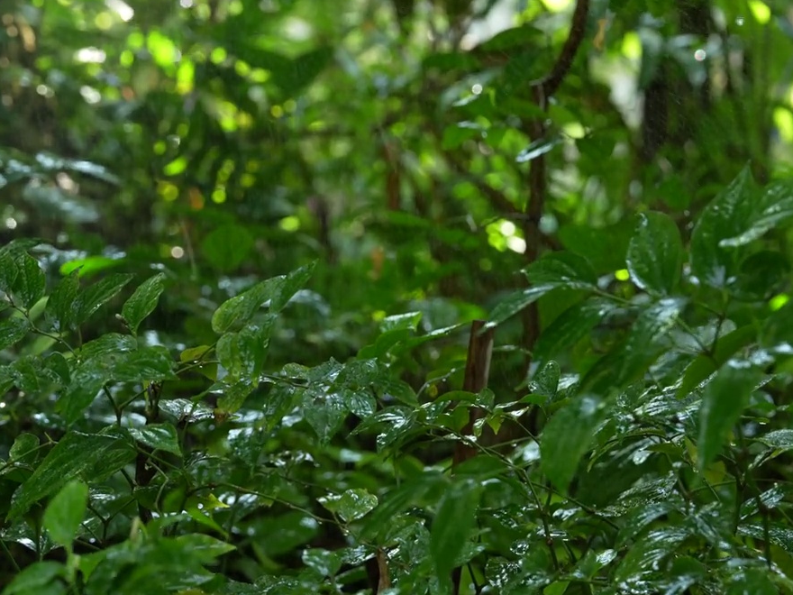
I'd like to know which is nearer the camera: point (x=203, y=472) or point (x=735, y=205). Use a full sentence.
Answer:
From the camera's viewpoint, the closer of point (x=203, y=472) and point (x=735, y=205) is point (x=735, y=205).
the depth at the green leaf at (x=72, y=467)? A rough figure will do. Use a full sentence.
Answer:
From the look of it, the green leaf at (x=72, y=467) is 4 ft from the camera.
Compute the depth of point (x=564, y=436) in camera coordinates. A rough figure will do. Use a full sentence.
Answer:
The z-distance from the camera to point (x=564, y=436) is 4 ft.
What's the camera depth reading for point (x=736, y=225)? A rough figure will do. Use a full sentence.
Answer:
The range from the camera to point (x=736, y=225) is 4 ft.
